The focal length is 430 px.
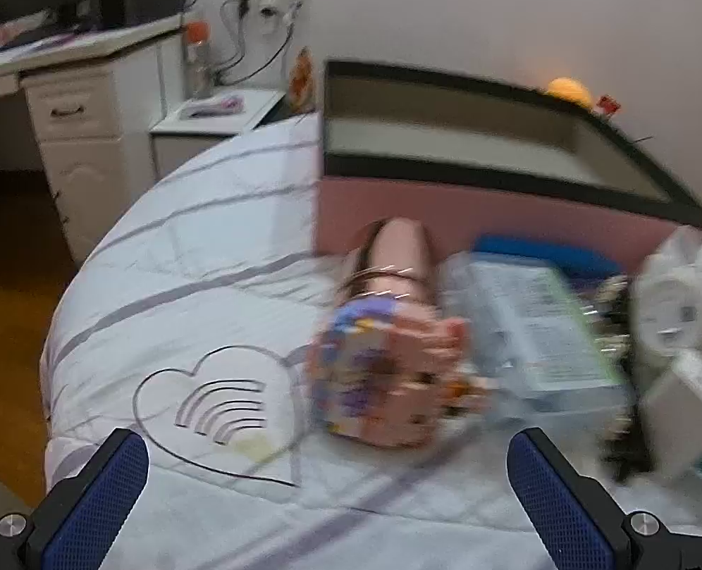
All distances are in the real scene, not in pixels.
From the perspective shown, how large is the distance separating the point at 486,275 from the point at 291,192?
14.8cm

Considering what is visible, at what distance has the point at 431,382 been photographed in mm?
141

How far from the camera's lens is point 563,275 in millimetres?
233

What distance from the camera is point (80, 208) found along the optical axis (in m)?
1.07

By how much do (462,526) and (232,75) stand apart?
148.1cm

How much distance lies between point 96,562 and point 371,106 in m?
0.42

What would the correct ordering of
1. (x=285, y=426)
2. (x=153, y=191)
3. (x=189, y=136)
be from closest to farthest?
(x=285, y=426) → (x=153, y=191) → (x=189, y=136)

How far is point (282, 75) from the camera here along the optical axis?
130.8 centimetres

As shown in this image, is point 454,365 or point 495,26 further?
point 495,26

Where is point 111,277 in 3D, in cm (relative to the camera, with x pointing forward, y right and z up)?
(20.4, -12.6, 0.5)

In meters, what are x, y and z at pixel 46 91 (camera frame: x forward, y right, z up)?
(0.828, -0.762, 0.512)

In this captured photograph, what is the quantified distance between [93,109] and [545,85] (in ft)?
4.42

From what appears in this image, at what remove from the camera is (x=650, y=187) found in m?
0.31

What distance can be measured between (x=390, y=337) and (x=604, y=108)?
1502mm

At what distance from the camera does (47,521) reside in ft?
0.19

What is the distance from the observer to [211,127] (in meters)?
1.07

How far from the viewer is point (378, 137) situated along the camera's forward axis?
36.9cm

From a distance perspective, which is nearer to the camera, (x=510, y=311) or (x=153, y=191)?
(x=510, y=311)

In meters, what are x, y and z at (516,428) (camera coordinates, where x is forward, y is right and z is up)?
(0.161, 0.068, -0.057)

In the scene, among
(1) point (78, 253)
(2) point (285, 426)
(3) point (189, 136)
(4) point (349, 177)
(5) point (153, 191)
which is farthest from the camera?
(1) point (78, 253)

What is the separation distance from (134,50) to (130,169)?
324mm

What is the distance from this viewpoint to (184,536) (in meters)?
0.12
